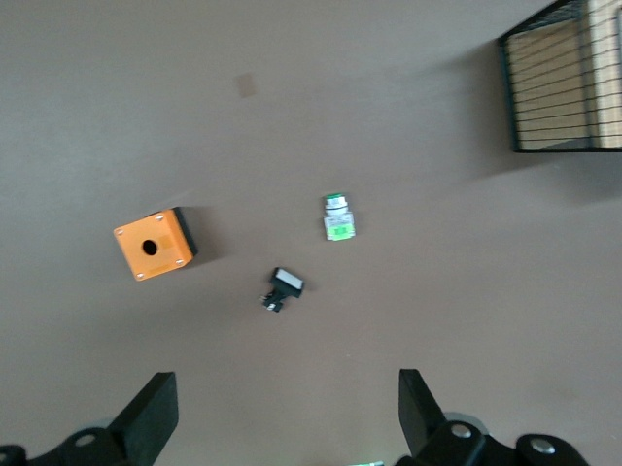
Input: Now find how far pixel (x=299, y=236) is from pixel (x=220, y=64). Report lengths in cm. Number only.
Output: 26.0
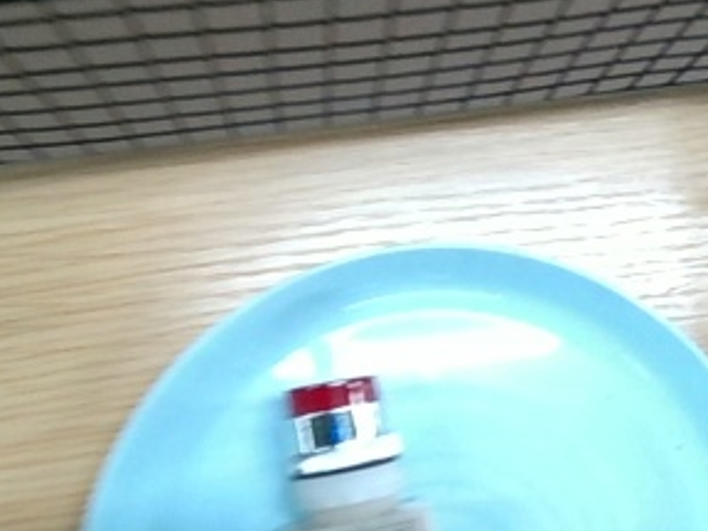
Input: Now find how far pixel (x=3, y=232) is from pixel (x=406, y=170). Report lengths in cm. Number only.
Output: 11.1
